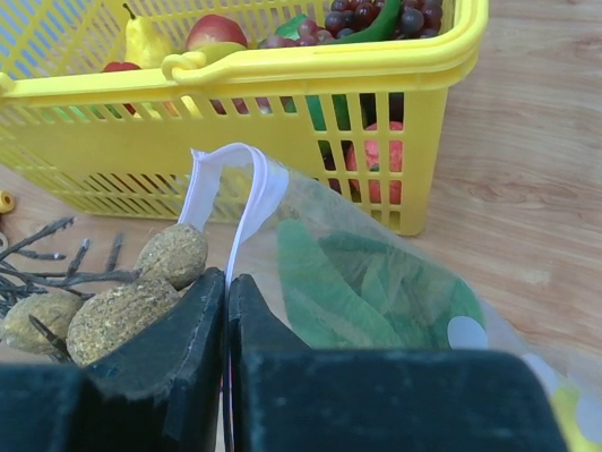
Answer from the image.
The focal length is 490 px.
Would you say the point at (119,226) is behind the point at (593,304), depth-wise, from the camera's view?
Yes
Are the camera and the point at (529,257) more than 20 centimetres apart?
Yes
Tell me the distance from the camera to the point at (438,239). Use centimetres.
43.7
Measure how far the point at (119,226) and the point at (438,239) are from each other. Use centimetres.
33.5
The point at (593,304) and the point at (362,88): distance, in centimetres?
26.6
